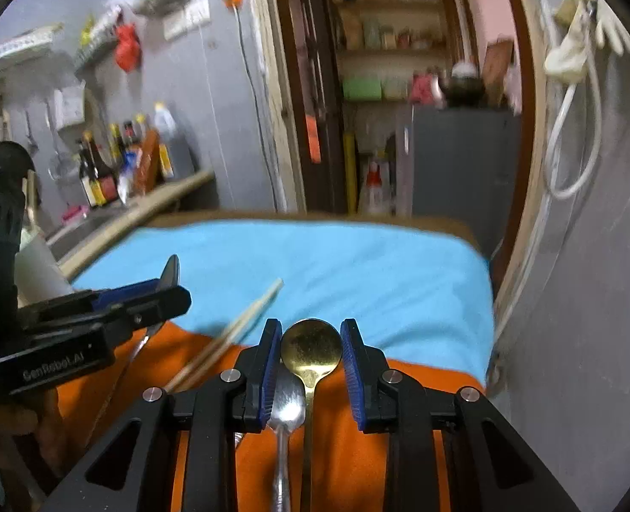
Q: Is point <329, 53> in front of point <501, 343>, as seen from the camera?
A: no
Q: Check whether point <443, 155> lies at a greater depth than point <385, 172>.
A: no
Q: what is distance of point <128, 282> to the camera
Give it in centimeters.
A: The depth is 25.6 cm.
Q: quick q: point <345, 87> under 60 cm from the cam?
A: no
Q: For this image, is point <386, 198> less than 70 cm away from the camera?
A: no
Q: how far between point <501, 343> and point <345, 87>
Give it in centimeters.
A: I'd say 167.7 cm.
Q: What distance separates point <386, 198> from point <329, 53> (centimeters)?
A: roughly 94.1 cm
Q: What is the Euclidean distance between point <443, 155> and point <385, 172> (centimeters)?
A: That's roughly 72.3 cm.
